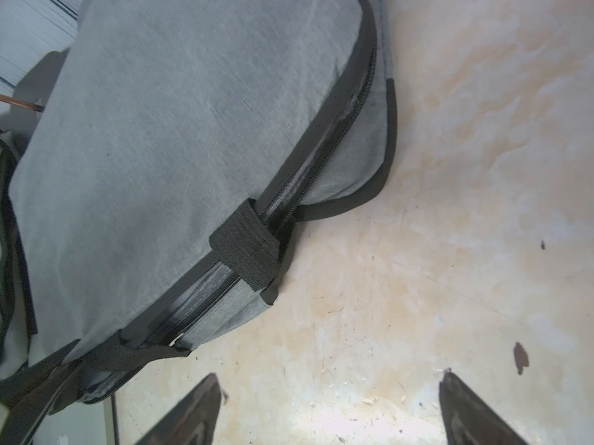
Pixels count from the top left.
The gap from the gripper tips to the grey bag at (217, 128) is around 153 mm.
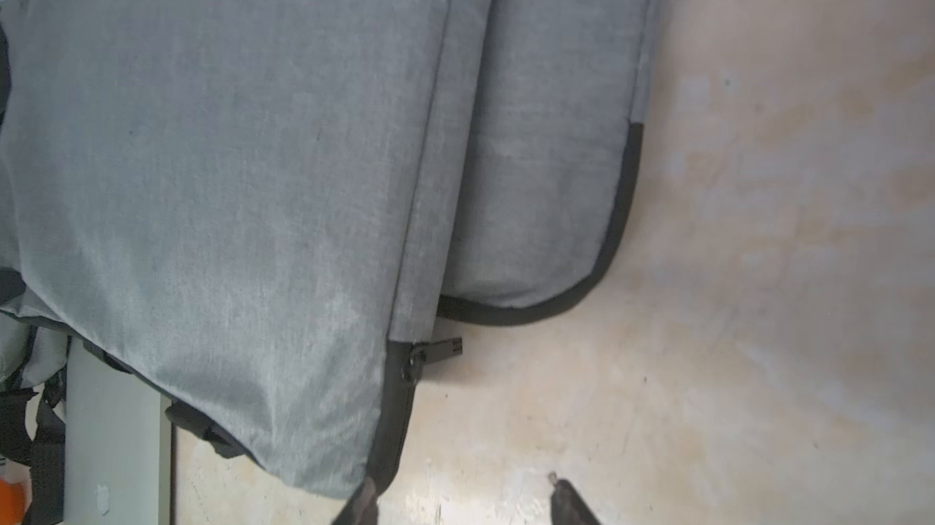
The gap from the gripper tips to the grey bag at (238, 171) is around 149 mm.
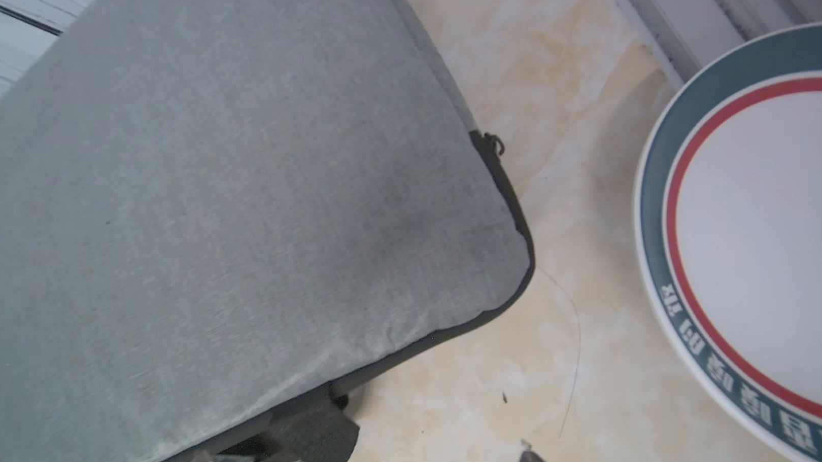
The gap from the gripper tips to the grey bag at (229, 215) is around 133 mm.
